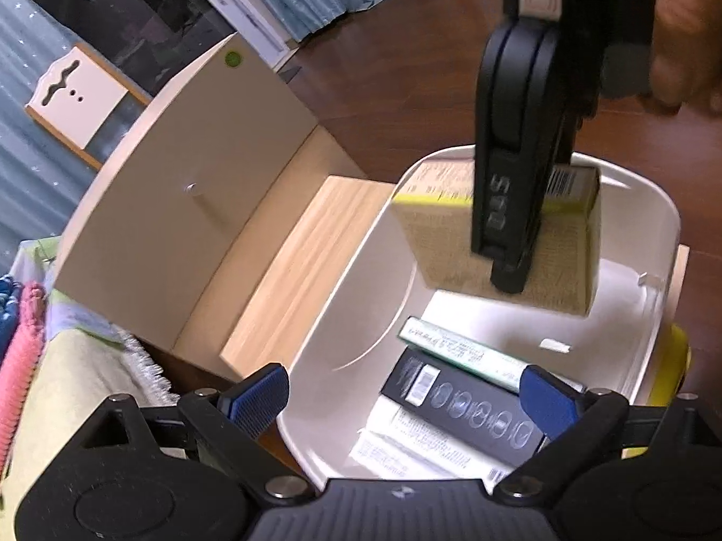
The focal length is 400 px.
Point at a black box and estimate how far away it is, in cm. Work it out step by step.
Position in the image: (479, 413)
Endpoints: (451, 434), (481, 379)
Size in the image = √((481 - 451)² + (434 - 379)²) = 63 px
Physical size ≈ 4.3 cm
Depth = focal length × physical size / size in the image = 400 × 4.3 / 63 = 27.3 cm
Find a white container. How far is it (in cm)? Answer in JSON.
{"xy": [351, 348], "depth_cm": 34.5}
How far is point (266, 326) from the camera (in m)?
0.508
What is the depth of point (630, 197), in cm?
26.1
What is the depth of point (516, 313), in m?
0.361
